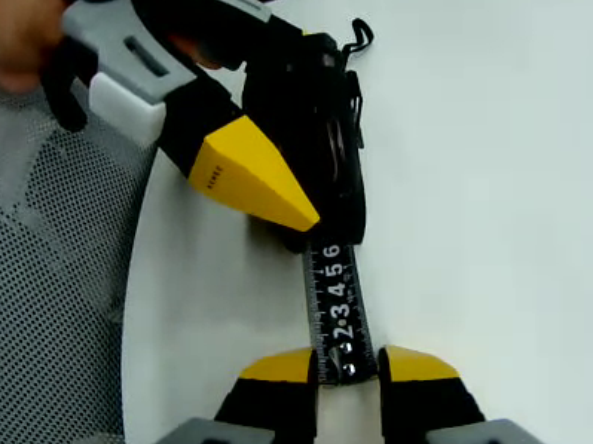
Check whether the distance from the camera to the point at column 428, row 66 exceeds 6 in. Write 1 for yes and 0 for no.
1

Who's closer to the camera, the point at column 519, row 300 or the point at column 180, row 285?
point at column 519, row 300

The case @ column 318, row 118: less than 2 in from camera? Write 1 for yes and 0 for no.
0

